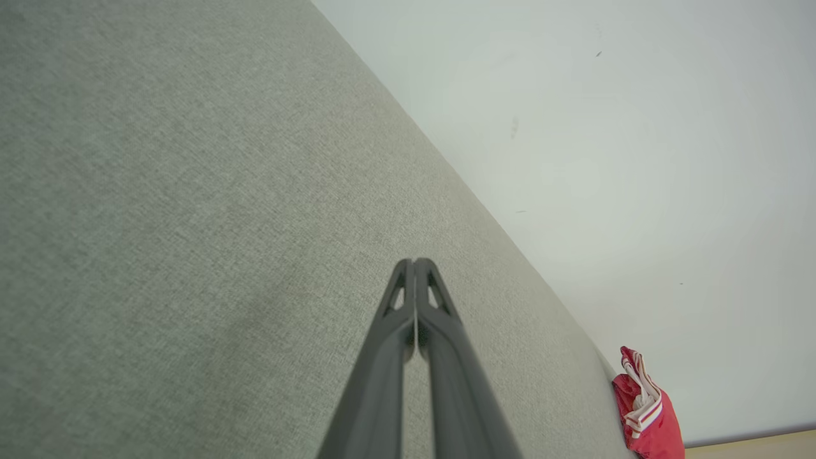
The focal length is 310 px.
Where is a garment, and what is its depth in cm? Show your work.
Position in the image: (653, 435)
Opposite edges: (619, 410), (668, 398)
Span in the image = sqrt((668 - 619)^2 + (410 - 398)^2) = 50 px
True span: about 7.1 cm
Depth = focal length * true span / span in the image = 310 * 7.1 / 50 = 44.0 cm
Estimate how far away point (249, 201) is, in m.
0.16
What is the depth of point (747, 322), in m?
0.72
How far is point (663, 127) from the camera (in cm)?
50.8
